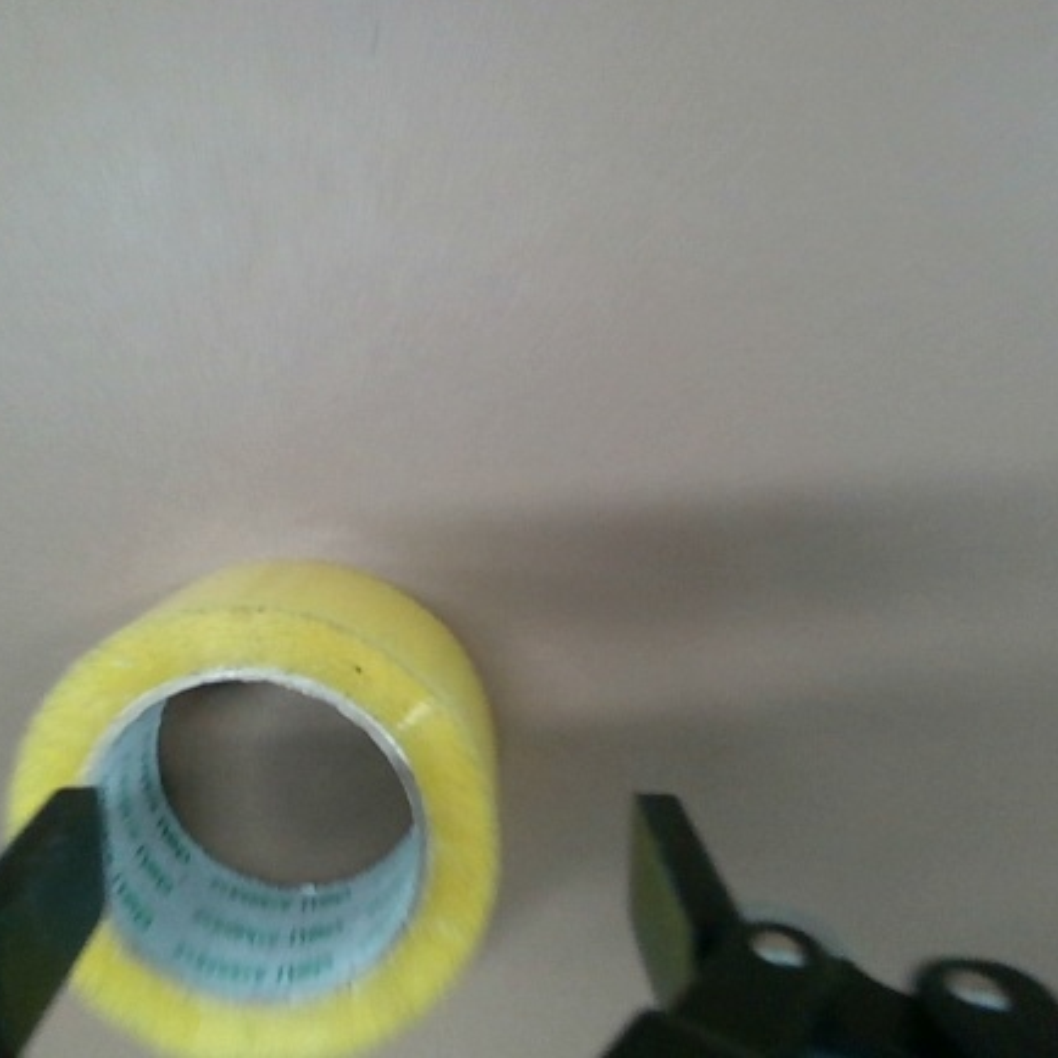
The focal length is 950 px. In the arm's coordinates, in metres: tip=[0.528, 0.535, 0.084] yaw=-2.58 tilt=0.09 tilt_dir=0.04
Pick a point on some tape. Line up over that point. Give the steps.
Tape: pixel (418, 708)
Spot straight below the gripper: (398, 750)
Gap right in the picture ≈ 0.004 m
Gap up in the picture ≈ 0.008 m
Picture right, in the arm's axes = (cos(yaw), sin(yaw)) = (cos(-2.58), sin(-2.58)) = (-0.846, -0.533)
Picture up, in the arm's axes = (-sin(yaw), cos(yaw)) = (0.533, -0.846)
Move = gap right * picture right + gap up * picture up = 0.004 * (-0.846, -0.533) + 0.008 * (0.533, -0.846) = (0.001, -0.009) m
Target = tip + move = (0.528, 0.535) + (0.001, -0.009) = (0.529, 0.526) m
Distance to move = sqrt(0.001^2 + (-0.009)^2) = 0.009 m
Lined up already (within 0.02 m)? 0.009 < 0.02, so yes
